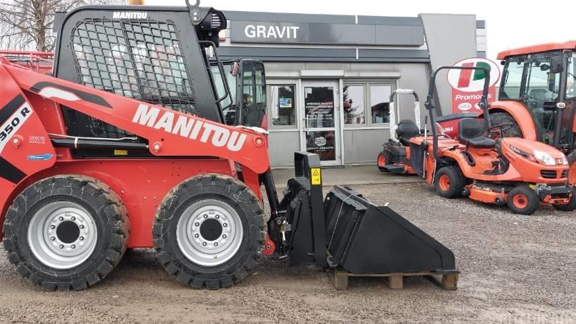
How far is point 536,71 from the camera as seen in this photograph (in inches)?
319

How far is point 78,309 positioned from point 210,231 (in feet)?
3.62

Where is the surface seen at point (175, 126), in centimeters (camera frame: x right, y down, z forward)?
(-91, -29, 346)

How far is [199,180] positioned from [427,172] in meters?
6.12

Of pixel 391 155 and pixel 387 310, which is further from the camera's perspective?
pixel 391 155

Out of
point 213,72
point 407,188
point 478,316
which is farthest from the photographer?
point 407,188

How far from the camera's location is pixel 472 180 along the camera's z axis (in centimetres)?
758

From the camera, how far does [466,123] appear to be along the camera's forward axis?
24.9 ft

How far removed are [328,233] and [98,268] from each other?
1963mm

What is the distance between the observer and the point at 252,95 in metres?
4.43

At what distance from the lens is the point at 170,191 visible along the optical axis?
11.4ft

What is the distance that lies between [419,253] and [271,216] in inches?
54.1

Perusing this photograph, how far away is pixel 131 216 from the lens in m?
3.61

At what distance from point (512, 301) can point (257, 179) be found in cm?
226

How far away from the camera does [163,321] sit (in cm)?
295

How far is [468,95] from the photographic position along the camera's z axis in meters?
11.8

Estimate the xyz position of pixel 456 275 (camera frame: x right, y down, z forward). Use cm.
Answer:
(136, 92, 354)

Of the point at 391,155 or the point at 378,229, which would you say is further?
the point at 391,155

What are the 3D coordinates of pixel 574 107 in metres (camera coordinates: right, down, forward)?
(5.04, -0.95, 7.74)

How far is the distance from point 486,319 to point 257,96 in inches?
131

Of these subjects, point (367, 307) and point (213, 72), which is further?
point (213, 72)

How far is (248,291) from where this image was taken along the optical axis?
137 inches

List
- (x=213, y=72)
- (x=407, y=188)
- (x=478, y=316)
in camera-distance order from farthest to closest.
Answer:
1. (x=407, y=188)
2. (x=213, y=72)
3. (x=478, y=316)
